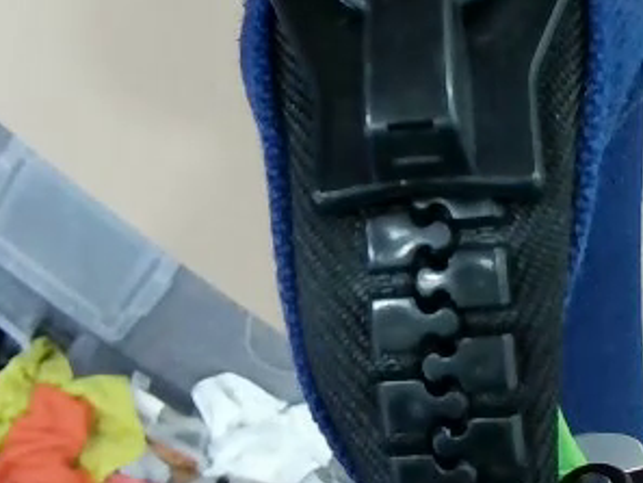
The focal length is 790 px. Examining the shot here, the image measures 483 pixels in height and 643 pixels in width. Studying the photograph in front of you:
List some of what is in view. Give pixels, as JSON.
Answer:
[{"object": "pouch", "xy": [607, 191]}]

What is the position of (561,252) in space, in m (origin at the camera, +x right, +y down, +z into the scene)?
(0.024, 0.001, 0.076)

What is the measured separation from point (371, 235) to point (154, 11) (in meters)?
0.34

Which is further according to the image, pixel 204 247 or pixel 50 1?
pixel 204 247

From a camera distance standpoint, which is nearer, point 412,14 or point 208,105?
point 412,14

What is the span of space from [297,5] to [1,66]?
0.36 m

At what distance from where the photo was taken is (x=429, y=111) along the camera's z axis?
66 mm

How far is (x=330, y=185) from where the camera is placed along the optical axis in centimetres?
7.2

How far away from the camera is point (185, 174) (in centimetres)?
41.6

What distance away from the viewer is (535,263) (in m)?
0.07

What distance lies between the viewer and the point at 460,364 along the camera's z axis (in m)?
0.07

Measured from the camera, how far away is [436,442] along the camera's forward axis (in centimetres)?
7.3

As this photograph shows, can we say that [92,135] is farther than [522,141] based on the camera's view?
Yes

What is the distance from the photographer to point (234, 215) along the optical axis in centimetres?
42.5

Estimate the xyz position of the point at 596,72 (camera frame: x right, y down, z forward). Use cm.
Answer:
(3.2, -2.0, 8.7)

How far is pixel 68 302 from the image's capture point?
5.106 feet

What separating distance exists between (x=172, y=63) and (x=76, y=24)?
0.06 m

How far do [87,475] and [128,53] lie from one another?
1295 mm
